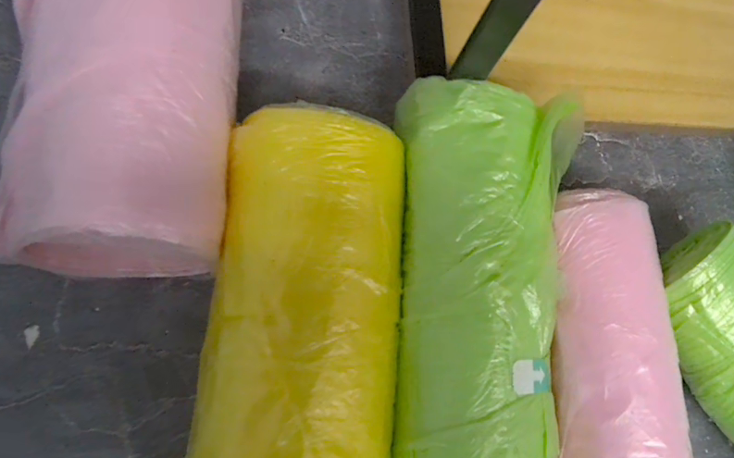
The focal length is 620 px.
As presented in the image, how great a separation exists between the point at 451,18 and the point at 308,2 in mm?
56

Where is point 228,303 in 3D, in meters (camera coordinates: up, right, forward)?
(-0.019, -0.036, 0.188)

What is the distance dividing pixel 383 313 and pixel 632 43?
17.8cm

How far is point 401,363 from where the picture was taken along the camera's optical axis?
198 millimetres

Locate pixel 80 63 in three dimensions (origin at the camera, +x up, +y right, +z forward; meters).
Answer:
(0.041, -0.071, 0.189)

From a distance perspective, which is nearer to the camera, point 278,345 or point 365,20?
point 278,345

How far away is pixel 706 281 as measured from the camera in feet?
0.701

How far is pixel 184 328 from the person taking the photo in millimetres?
223

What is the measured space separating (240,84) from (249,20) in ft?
0.081

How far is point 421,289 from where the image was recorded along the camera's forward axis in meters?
0.198

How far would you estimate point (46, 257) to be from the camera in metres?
0.204

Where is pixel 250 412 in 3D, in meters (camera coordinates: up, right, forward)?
(-0.046, -0.028, 0.179)

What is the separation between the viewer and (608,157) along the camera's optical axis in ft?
0.878

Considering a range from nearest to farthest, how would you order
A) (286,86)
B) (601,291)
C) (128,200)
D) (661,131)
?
(128,200)
(601,291)
(286,86)
(661,131)

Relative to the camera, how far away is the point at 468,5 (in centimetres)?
26.0

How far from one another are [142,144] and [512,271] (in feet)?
0.358

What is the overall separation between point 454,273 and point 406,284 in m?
0.016

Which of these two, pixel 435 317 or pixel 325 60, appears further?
pixel 325 60

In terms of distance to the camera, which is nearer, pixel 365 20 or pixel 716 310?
pixel 716 310

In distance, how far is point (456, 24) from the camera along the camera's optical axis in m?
0.257

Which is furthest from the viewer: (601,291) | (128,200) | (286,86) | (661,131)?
(661,131)

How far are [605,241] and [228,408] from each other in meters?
0.130

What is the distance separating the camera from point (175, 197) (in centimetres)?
18.6
